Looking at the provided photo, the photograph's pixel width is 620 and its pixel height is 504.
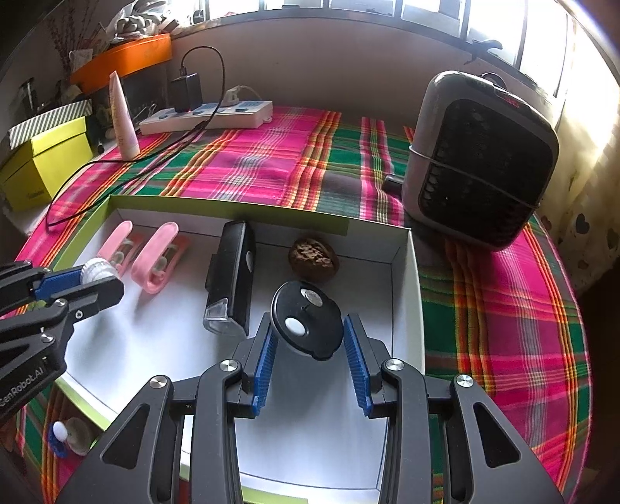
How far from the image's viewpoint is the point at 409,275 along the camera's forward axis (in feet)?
0.40

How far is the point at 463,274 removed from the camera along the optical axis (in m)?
0.16

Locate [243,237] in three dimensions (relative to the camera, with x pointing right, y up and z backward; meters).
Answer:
(-0.037, 0.013, -0.133)

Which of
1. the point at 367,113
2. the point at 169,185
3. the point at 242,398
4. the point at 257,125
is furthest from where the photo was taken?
the point at 367,113

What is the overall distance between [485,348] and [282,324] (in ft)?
0.45

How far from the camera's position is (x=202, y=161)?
23.9cm

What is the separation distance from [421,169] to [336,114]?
0.28 metres

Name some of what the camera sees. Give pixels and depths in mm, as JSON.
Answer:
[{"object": "black disc", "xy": [305, 319], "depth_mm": 111}]

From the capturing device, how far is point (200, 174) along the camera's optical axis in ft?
0.73

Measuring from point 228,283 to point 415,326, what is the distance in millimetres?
93

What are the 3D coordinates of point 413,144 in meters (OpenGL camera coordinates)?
(0.080, 0.088, -0.153)

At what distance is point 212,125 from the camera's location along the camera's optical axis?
0.30 meters

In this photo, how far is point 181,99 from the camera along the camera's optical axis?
0.30 m

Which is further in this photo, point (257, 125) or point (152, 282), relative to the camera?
point (257, 125)

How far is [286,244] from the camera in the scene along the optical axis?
158mm

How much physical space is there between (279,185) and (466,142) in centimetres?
16.1

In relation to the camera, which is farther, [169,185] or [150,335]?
[169,185]

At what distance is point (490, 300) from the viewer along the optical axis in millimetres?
144
